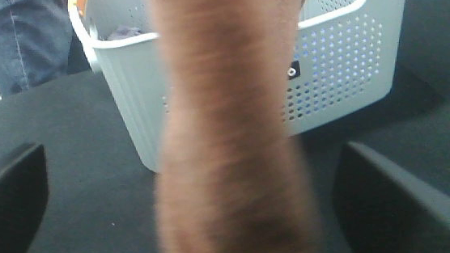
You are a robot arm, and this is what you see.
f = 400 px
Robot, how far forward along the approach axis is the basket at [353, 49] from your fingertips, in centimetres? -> 24.5 centimetres
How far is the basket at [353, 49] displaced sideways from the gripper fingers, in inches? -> Right 6.0 inches
